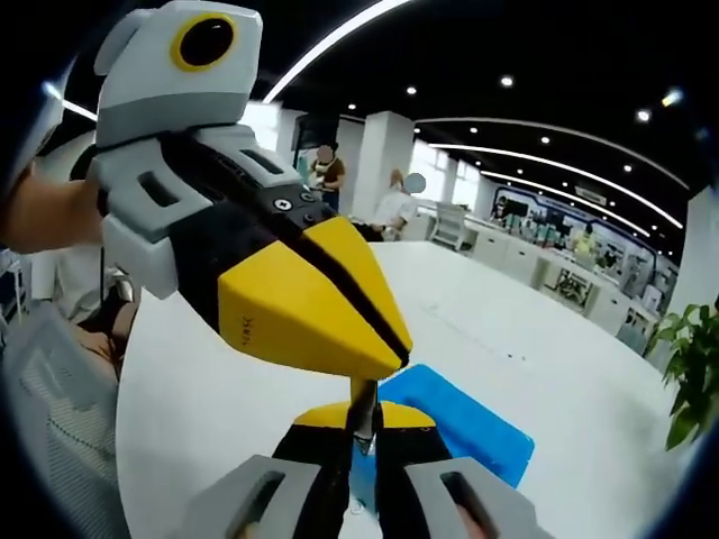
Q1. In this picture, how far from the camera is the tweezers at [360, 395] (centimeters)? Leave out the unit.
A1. 8.5

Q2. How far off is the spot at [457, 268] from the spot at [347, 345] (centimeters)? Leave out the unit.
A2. 83.5

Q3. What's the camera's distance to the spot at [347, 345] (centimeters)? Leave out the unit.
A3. 5.3

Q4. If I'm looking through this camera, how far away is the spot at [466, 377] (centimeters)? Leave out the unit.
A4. 31.3

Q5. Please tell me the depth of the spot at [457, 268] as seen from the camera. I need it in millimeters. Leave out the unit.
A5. 809

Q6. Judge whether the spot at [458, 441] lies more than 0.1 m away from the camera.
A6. Yes.

